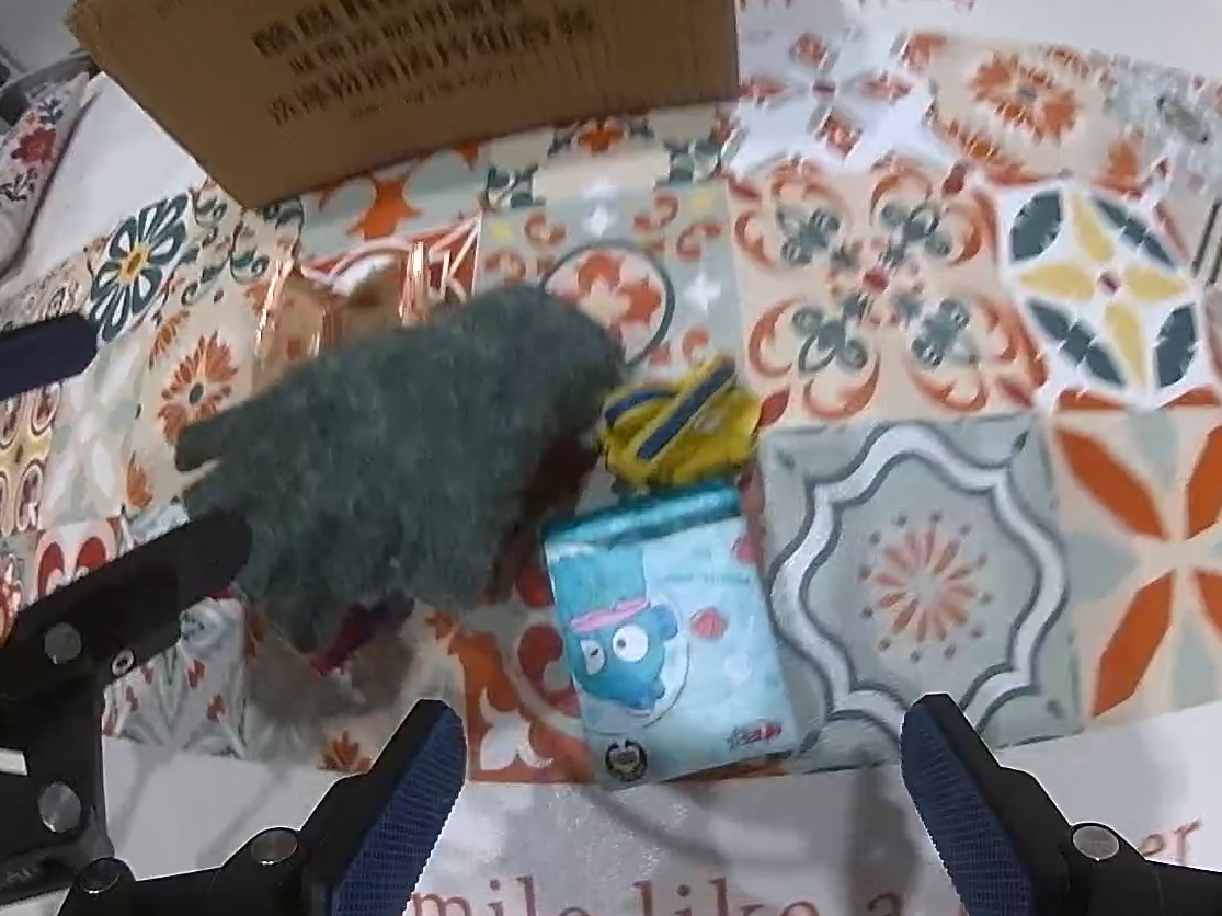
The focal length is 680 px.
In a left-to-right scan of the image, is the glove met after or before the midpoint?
before
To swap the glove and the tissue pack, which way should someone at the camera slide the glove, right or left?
right
